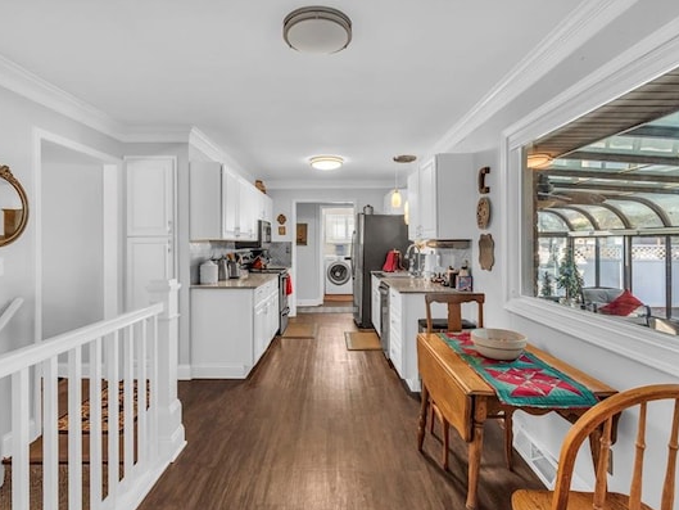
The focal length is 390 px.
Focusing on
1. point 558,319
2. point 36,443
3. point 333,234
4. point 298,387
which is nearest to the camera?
point 558,319

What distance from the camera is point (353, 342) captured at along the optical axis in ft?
16.6

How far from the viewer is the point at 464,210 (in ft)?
11.0

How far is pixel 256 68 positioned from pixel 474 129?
1846mm

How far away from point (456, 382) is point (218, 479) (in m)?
1.40

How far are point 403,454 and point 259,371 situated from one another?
1.90 meters

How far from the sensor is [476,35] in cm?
204

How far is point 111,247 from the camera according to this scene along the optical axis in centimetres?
362

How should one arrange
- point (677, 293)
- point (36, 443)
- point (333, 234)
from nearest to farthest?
point (677, 293) → point (36, 443) → point (333, 234)

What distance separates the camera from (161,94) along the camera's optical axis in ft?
9.07

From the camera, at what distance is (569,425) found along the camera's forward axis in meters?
2.05

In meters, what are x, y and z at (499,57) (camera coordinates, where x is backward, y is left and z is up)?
(-2.28, -0.91, 1.13)

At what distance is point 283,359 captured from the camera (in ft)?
14.2

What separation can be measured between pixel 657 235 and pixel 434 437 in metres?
1.77

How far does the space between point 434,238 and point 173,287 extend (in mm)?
2166

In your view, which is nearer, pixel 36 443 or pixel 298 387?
pixel 36 443

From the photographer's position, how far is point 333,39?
1897 mm

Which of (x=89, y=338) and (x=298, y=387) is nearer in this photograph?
(x=89, y=338)

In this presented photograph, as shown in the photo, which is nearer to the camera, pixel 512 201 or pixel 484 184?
pixel 512 201

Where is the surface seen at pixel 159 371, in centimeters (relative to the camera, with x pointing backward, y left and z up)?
(-225, 105, -68)

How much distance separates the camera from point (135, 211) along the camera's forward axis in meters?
3.60

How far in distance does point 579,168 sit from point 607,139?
230mm

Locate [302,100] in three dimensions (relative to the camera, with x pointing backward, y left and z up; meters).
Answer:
(-2.92, 0.28, 1.15)
